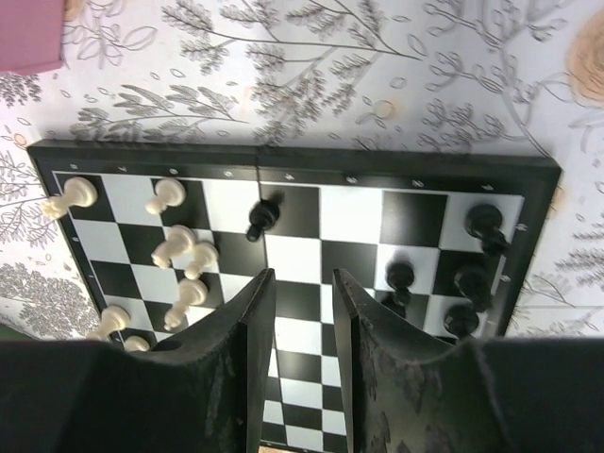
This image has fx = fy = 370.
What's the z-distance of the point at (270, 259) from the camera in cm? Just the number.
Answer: 21.9
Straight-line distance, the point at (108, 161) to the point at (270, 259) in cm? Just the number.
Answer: 10.6
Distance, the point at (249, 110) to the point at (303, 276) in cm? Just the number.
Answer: 9.9
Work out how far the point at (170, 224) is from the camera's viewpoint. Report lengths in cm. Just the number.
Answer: 22.0
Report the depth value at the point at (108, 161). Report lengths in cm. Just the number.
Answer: 20.6
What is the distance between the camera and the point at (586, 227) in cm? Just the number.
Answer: 19.0
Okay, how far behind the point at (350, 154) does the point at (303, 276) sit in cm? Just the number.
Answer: 3.8
